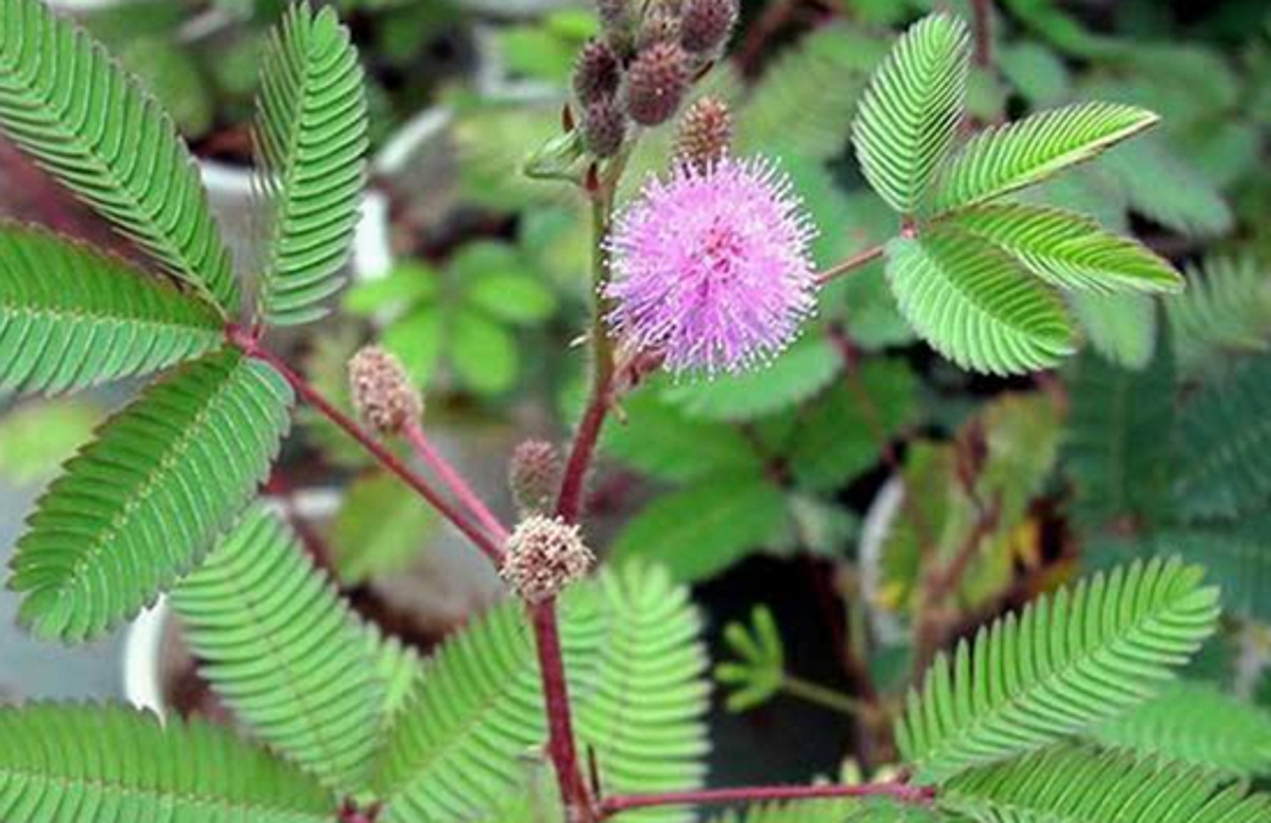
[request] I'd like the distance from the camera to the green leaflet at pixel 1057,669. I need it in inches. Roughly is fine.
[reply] That's 14 inches.
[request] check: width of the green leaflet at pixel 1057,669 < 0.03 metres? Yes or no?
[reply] yes
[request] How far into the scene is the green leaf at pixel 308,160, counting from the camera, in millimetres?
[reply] Maybe 328 millimetres.
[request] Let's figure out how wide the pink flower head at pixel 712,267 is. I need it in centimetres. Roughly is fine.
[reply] That'd be about 2 centimetres.
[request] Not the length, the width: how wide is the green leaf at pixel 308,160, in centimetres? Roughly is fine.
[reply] Somewhere near 1 centimetre.
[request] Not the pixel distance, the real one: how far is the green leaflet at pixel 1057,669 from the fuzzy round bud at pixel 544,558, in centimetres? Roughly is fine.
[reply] Looks like 7 centimetres.
